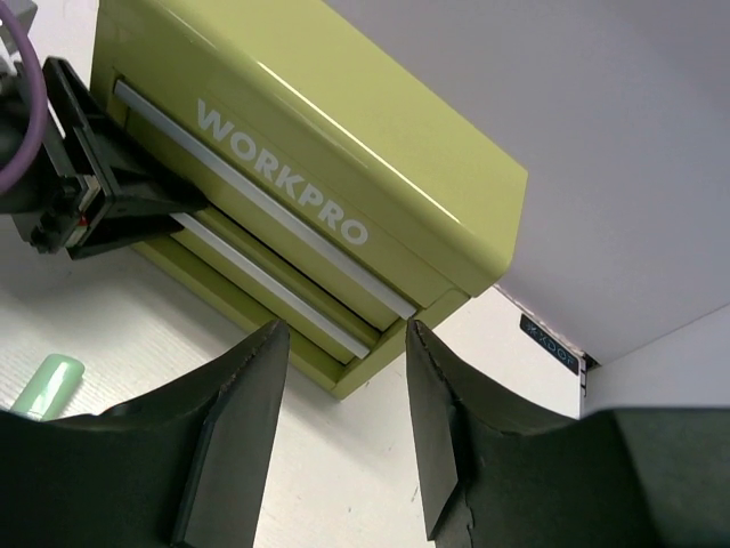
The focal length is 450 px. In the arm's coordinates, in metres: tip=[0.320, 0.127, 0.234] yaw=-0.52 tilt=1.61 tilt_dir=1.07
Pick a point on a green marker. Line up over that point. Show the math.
Green marker: at (43, 399)
Spot straight below the gripper: (192, 497)
Offset right in the image: about -0.103 m
Offset up in the image: about 0.037 m
Image right, in the arm's axes = (cos(yaw), sin(yaw)) = (cos(-0.52), sin(-0.52)) = (0.868, -0.497)
Image up, in the arm's axes = (-sin(yaw), cos(yaw)) = (0.497, 0.868)
Move = offset right * image right + offset up * image up = -0.103 * (0.868, -0.497) + 0.037 * (0.497, 0.868) = (-0.071, 0.083) m
Goal = tip + move = (0.320, 0.127) + (-0.071, 0.083) = (0.249, 0.210) m
Length of the move = sqrt((-0.071)^2 + 0.083^2) = 0.109 m
Already lined up (within 0.02 m)? 0.109 >= 0.02, so no
